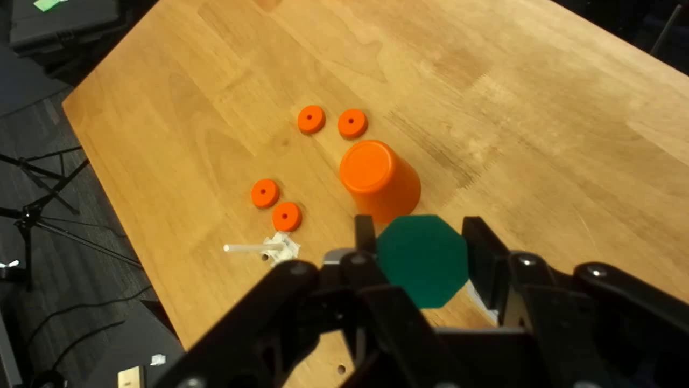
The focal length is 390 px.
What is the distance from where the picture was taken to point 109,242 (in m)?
1.60

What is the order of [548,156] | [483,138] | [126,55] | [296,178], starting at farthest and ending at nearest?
[126,55] > [296,178] > [483,138] > [548,156]

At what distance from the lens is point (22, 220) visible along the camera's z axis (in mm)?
1399

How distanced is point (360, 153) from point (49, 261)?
1849 millimetres

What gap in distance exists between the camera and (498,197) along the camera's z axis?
40.9cm

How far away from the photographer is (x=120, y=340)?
837mm

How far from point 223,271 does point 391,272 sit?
39.2 centimetres

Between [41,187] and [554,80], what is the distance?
2126 mm

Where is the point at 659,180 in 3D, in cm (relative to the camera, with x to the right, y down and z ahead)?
(28.8, -1.4, 36.3)

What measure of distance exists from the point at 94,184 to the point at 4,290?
0.62 meters

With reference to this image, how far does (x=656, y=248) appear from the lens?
350 mm

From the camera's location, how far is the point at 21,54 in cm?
150.6

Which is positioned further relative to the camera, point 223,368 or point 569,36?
point 569,36

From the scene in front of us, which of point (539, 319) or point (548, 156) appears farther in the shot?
point (548, 156)

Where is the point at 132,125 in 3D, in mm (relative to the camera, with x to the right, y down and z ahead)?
(-343, -114, 635)

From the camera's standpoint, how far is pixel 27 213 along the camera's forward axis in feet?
4.63

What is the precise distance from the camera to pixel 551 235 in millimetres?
383

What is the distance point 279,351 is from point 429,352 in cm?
4.2

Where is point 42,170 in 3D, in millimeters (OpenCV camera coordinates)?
(-1260, -106, 1639)

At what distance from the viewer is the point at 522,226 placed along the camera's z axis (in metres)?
0.39

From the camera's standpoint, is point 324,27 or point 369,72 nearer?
point 369,72

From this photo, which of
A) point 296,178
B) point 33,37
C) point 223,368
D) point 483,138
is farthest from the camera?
point 33,37

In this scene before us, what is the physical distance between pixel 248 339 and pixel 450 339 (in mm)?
47
